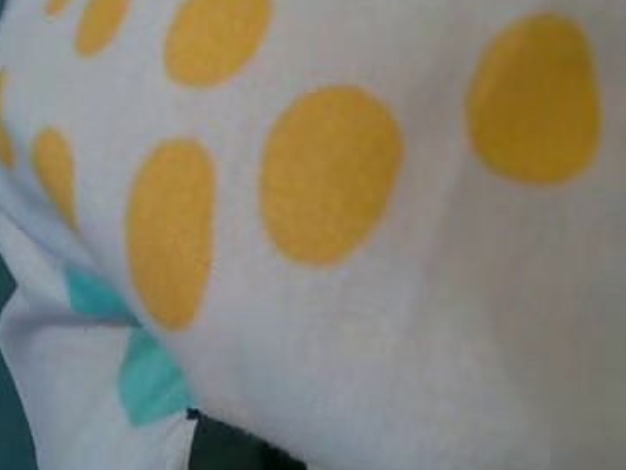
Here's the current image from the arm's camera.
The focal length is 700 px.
- In this image, is point <132, 28> over 4.1cm away from the camera?
= Yep
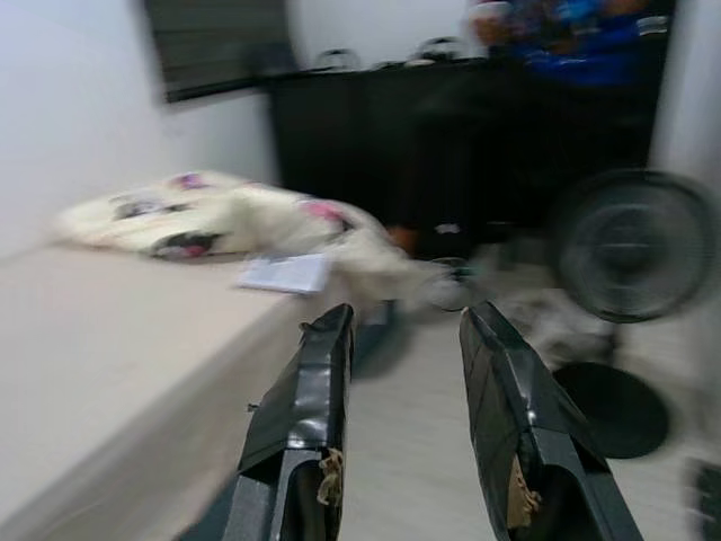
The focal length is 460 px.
- In this image, is point <80, 446> over 100cm away from the camera?
= Nope
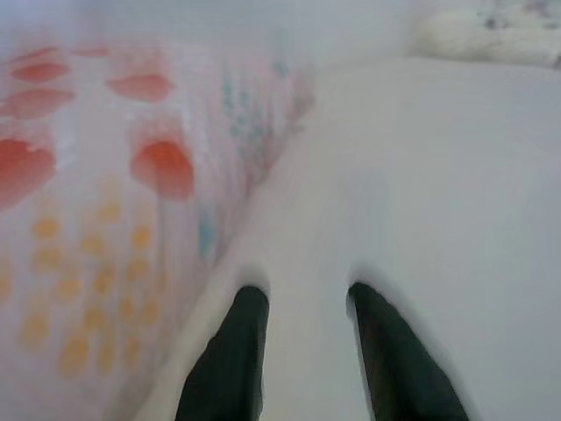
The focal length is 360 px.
- In this image, is point <319, 152> over 80cm away from the camera?
= Nope
